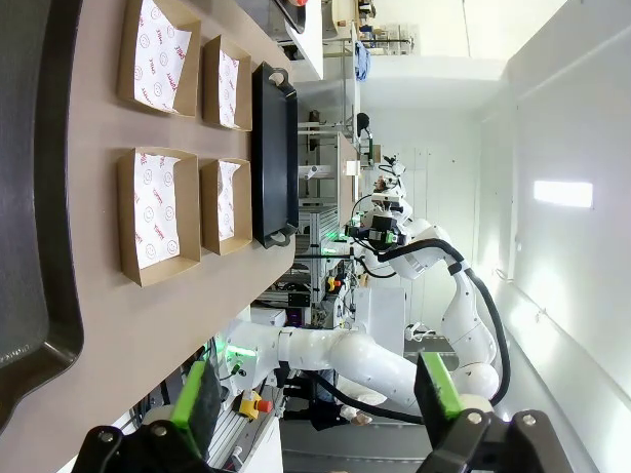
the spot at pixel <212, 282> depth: 572 mm
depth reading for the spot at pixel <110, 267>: 339 mm
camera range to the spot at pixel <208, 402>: 116 mm
